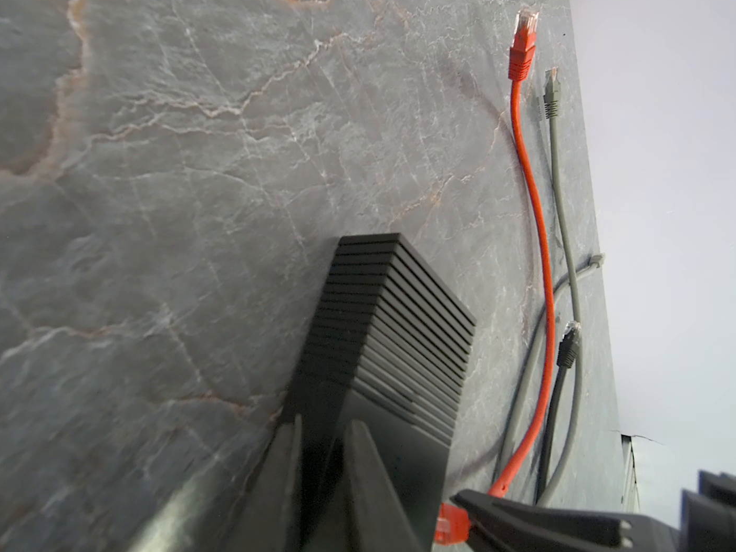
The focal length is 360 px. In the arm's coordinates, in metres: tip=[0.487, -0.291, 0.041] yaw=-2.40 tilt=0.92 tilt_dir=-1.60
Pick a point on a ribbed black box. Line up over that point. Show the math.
Ribbed black box: at (381, 368)
Going straight down, the gripper lands at: (312, 449)
Gap right in the picture: about 0.023 m
Gap up in the picture: about 0.018 m
Picture right, in the arm's axes = (cos(yaw), sin(yaw)) = (cos(-2.40), sin(-2.40)) = (-0.737, -0.675)
Picture up, in the arm's axes = (-sin(yaw), cos(yaw)) = (0.675, -0.737)
Move = gap right * picture right + gap up * picture up = 0.023 * (-0.737, -0.675) + 0.018 * (0.675, -0.737) = (-0.005, -0.029) m
New position = tip + move = (0.487, -0.291) + (-0.005, -0.029) = (0.482, -0.320) m
Length of the move = sqrt((-0.005)^2 + (-0.029)^2) = 0.029 m
Lined up before the move (within 0.02 m)? 0.029 >= 0.02, so no
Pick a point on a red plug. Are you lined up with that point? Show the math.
Red plug: at (521, 53)
Going straight down, the gripper lands at: (312, 449)
Gap right in the picture: about 0.184 m
Gap up in the picture: about 0.189 m
Picture right, in the arm's axes = (cos(yaw), sin(yaw)) = (cos(-2.40), sin(-2.40)) = (-0.737, -0.675)
Picture up, in the arm's axes = (-sin(yaw), cos(yaw)) = (0.675, -0.737)
Move = gap right * picture right + gap up * picture up = 0.184 * (-0.737, -0.675) + 0.189 * (0.675, -0.737) = (-0.008, -0.263) m
New position = tip + move = (0.487, -0.291) + (-0.008, -0.263) = (0.479, -0.554) m
Length of the move = sqrt((-0.008)^2 + (-0.263)^2) = 0.263 m
Lined up (within 0.02 m)? 0.263 >= 0.02, so no
